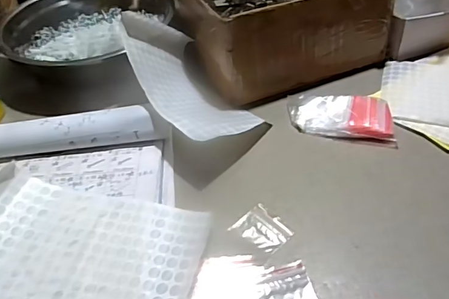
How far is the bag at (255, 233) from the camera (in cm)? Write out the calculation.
Endpoints: (236, 257), (281, 220)
Actual span ≈ 5.6 cm
Span in pixels = √((281 − 236)² + (257 − 220)²) = 58 px
Focal length ≈ 420 px
Depth = focal length × actual span ÷ span in pixels = 420 × 5.6 ÷ 58 = 40.6 cm
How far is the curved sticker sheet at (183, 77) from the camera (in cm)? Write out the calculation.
Endpoints: (122, 14), (233, 136)
Actual span ≈ 20.1 cm
Span in pixels = √((233 − 122)² + (136 − 14)²) = 165 px
Depth = focal length × actual span ÷ span in pixels = 420 × 20.1 ÷ 165 = 51.2 cm
